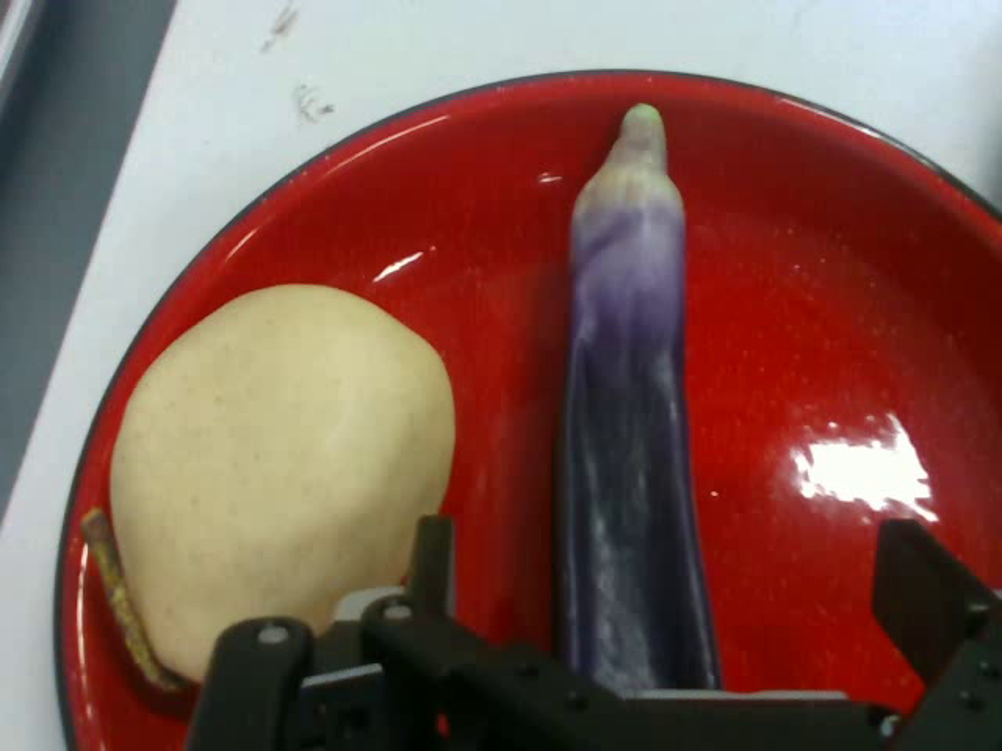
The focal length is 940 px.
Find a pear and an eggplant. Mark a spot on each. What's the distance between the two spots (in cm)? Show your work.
Pear: at (282, 468), depth ≈ 19.6 cm
Eggplant: at (630, 424), depth ≈ 21.9 cm
Offset across the image ≈ 7.5 cm
Depth offset = 21.9 − 19.6 = 2.3 cm
Straight-line distance = √(offset across the image² + depth offset²) = √(7.5² + 2.3²) = 7.8 cm
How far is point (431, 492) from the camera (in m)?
0.22
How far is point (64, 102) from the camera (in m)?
0.32
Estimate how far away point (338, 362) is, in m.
0.20
